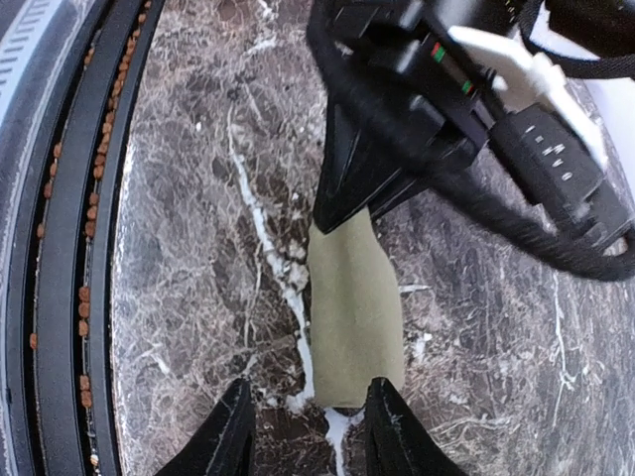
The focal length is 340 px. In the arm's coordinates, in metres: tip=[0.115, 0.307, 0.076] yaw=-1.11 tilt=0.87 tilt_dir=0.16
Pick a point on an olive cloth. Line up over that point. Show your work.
Olive cloth: at (355, 307)
Going straight down, the gripper lands at: (263, 393)
Error right in the image ≈ 0.033 m
Error up in the image ≈ 0.040 m
Image right, in the arm's axes = (cos(yaw), sin(yaw)) = (cos(-1.11), sin(-1.11)) = (0.445, -0.896)
Image up, in the arm's axes = (-sin(yaw), cos(yaw)) = (0.896, 0.445)
Move = error right × image right + error up × image up = 0.033 × (0.445, -0.896) + 0.040 × (0.896, 0.445) = (0.051, -0.012) m
Target = tip + move = (0.115, 0.307) + (0.051, -0.012) = (0.166, 0.295) m
Length of the move = √(0.051² + (-0.012)²) = 0.052 m
Already lined up (within 0.02 m)? 0.052 ≥ 0.02, so no
